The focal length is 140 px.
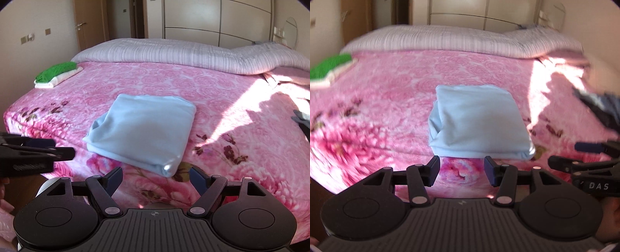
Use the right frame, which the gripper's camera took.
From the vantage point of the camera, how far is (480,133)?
0.988ft

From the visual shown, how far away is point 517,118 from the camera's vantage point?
0.36 metres

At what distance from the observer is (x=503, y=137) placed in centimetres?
30.3

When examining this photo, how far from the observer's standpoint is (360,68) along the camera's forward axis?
60.6 centimetres

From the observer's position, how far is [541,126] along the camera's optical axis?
0.39m

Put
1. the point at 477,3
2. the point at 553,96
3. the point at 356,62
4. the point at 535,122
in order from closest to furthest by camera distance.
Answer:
1. the point at 535,122
2. the point at 553,96
3. the point at 356,62
4. the point at 477,3

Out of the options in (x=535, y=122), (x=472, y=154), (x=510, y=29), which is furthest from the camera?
(x=510, y=29)

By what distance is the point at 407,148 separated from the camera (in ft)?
0.96

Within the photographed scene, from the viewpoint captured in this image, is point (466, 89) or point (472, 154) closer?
point (472, 154)

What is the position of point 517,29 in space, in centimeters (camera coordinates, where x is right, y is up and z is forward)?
(79.6, 142.8, 167.4)

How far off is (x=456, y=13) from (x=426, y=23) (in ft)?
1.51

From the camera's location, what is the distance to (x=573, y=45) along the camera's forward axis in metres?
0.75

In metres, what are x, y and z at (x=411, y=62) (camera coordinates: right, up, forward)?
(-0.262, 0.338, 0.670)

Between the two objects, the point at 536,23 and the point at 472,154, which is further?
the point at 536,23

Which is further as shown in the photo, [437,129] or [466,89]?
[466,89]

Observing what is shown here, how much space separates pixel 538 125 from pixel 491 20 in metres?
2.08

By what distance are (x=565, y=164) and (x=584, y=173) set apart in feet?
0.13

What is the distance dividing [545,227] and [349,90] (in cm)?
65.4

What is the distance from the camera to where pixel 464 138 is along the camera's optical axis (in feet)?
0.95

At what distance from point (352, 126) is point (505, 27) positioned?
2335mm

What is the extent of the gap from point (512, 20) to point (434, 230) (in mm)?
2482

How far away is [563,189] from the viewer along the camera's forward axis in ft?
0.20

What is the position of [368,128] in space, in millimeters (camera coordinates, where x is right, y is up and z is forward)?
(-233, -4, 308)
